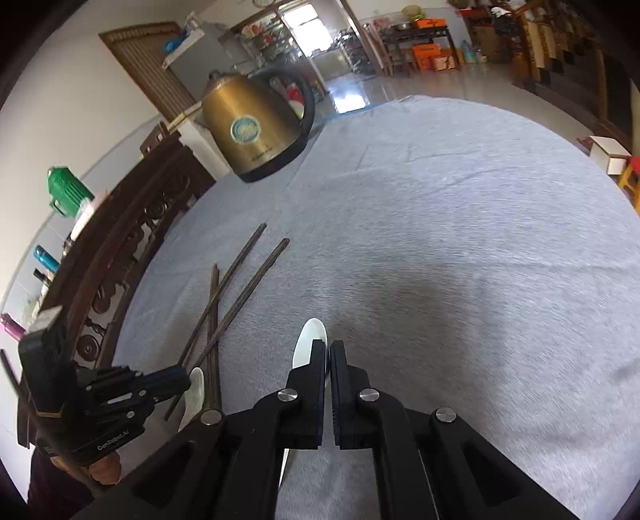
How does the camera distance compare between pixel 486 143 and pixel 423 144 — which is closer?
pixel 486 143

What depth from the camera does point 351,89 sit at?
284.7cm

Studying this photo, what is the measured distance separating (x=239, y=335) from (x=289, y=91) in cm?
407.8

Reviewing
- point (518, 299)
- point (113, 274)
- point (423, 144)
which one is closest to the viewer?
point (518, 299)

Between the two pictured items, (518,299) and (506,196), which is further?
(506,196)

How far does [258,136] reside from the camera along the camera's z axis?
355mm

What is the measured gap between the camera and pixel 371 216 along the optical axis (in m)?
0.231

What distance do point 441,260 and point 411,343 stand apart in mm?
68

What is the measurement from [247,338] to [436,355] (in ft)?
0.531

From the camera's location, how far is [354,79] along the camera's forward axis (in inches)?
127.36

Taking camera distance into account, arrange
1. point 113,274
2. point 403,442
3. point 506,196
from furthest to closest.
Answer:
point 113,274 → point 506,196 → point 403,442

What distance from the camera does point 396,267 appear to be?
0.617 feet

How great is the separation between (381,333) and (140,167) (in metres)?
0.757

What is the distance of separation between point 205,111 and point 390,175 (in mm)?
353

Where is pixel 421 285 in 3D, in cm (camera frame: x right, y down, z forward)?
(7.1, 0.2, 16.9)

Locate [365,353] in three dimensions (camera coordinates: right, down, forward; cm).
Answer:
(2.8, 4.9, 16.1)

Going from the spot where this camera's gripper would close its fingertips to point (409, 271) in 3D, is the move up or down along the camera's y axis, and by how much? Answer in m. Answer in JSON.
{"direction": "up", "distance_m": 0.045}

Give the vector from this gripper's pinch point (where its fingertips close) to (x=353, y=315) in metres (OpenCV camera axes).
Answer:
(0.021, -0.012, 0.053)

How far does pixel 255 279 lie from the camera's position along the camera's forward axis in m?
0.252

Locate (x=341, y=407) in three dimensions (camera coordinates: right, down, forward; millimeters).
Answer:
(6, 44, 78)

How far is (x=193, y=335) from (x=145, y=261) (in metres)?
0.431

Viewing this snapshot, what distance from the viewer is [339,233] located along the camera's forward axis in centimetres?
23.8

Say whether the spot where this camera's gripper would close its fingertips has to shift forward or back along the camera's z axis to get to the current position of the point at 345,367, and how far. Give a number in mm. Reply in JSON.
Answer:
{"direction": "back", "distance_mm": 28}

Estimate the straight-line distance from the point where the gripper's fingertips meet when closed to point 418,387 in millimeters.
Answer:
63

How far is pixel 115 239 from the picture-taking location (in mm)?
435

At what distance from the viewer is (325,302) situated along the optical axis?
199 millimetres

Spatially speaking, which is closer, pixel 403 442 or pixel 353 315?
pixel 403 442
